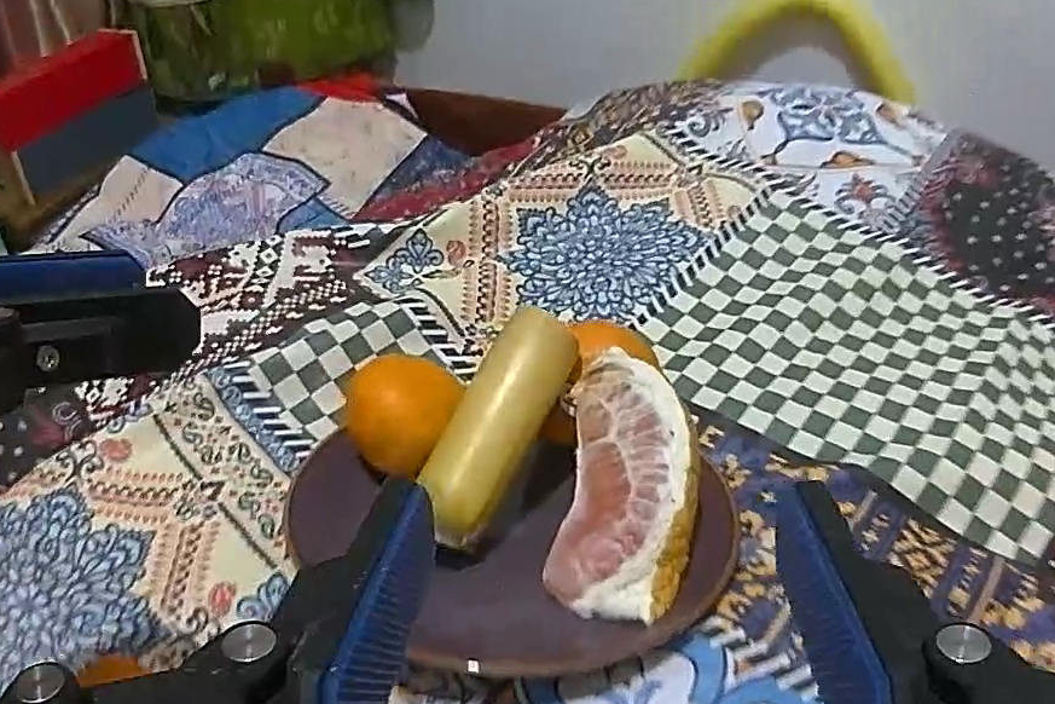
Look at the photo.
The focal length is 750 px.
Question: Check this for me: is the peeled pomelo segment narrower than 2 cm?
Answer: No

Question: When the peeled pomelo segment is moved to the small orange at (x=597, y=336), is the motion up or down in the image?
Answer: Up

